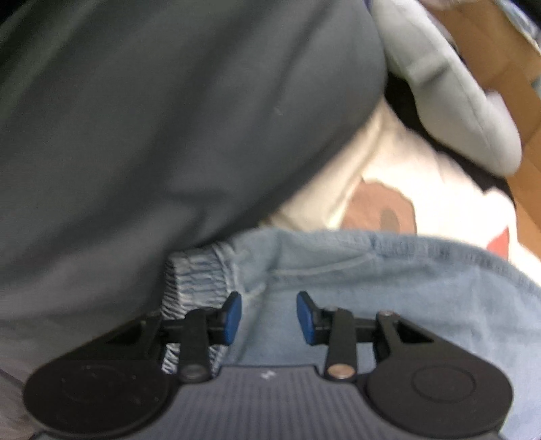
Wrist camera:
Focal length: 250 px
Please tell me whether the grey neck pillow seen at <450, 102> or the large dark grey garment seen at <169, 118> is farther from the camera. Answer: The grey neck pillow is deeper.
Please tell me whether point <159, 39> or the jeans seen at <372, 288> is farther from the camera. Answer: The jeans seen at <372, 288> is deeper.
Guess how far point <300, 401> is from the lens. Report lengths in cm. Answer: 4.9 centimetres from the camera.
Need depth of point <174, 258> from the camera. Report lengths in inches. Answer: Point <174, 258> sits about 6.5 inches away.
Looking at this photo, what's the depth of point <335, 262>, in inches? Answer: The camera is 8.5 inches from point <335, 262>.
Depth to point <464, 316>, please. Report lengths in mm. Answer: About 183 millimetres.
